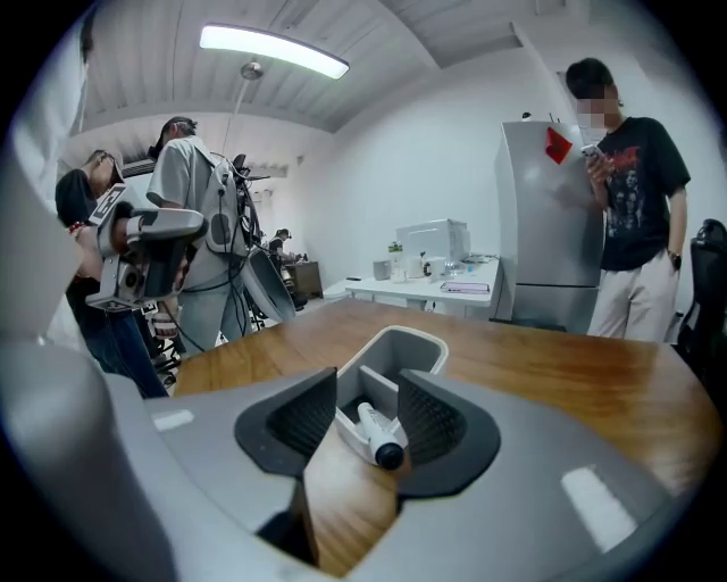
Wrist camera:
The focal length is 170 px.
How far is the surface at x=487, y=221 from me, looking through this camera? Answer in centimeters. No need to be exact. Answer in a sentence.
Seen from the camera, the surface at x=487, y=221 lies at a depth of 121 centimeters.

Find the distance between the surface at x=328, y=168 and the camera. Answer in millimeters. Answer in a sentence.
The camera is separated from the surface at x=328, y=168 by 2408 millimeters.

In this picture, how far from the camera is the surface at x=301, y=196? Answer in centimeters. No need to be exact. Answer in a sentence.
The surface at x=301, y=196 lies at roughly 314 centimeters from the camera.

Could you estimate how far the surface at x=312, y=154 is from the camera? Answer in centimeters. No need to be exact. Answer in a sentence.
From the lens, the surface at x=312, y=154 is about 261 centimeters away.

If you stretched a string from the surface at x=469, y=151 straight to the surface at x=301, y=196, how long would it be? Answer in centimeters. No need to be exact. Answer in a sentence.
As the crow flies, the surface at x=469, y=151 to the surface at x=301, y=196 is 307 centimeters.

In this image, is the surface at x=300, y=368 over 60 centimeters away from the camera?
no

